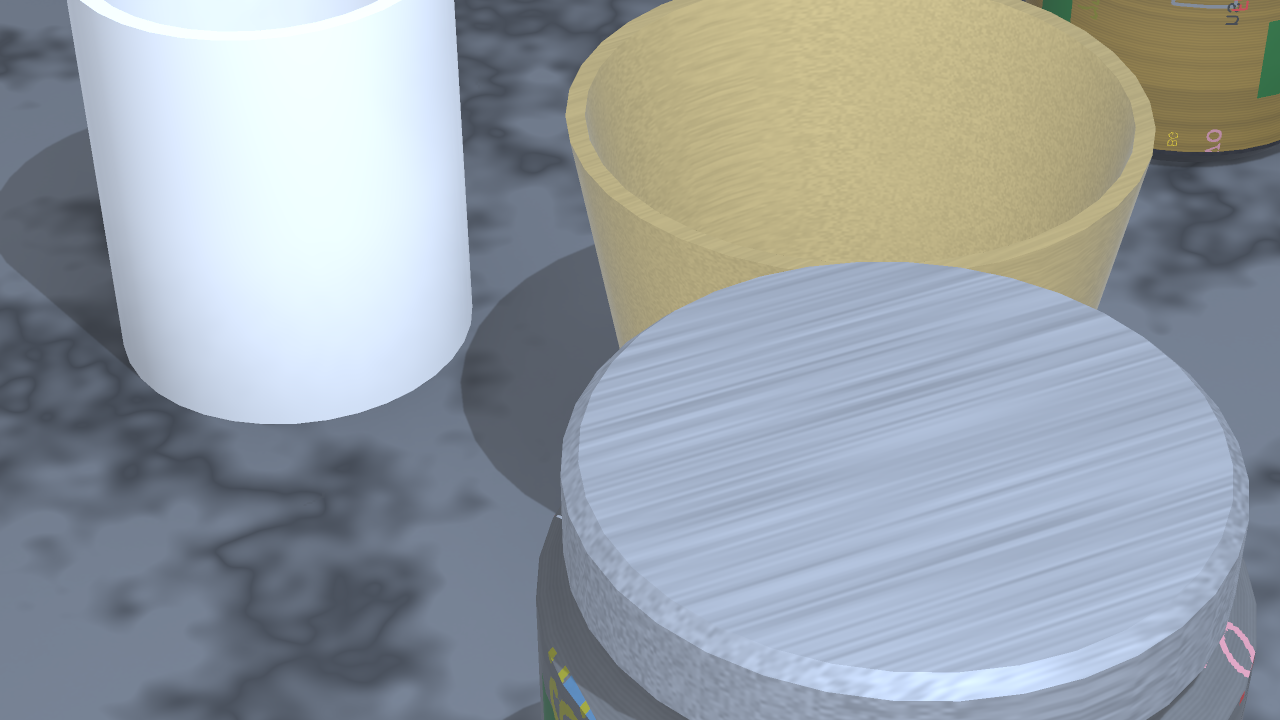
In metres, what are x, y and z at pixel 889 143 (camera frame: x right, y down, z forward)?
(0.043, -0.037, 0.427)

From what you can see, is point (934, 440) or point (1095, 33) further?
point (1095, 33)

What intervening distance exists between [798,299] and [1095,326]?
35 mm

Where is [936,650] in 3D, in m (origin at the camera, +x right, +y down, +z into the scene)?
(0.030, 0.029, 0.247)

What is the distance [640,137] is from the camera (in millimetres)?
408

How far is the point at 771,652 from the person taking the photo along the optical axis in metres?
0.248

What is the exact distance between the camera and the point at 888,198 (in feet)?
1.416

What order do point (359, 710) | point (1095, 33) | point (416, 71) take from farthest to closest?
point (1095, 33)
point (416, 71)
point (359, 710)

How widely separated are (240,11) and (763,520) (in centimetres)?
23.2

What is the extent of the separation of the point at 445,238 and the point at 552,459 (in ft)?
0.146

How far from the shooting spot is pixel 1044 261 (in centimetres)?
35.3

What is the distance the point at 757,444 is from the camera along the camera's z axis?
27.4 cm

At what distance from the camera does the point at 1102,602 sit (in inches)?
9.95

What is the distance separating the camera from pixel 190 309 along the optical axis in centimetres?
43.2

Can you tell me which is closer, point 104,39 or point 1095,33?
point 104,39

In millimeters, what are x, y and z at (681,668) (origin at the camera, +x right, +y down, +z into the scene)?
(4, 32, 255)

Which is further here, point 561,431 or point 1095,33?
point 1095,33

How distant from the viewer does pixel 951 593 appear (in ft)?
0.834

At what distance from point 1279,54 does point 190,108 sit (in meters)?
0.221

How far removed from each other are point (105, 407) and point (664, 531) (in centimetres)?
21.0

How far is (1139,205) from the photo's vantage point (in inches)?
19.61

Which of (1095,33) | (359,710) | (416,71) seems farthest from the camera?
(1095,33)

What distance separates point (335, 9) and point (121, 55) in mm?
66
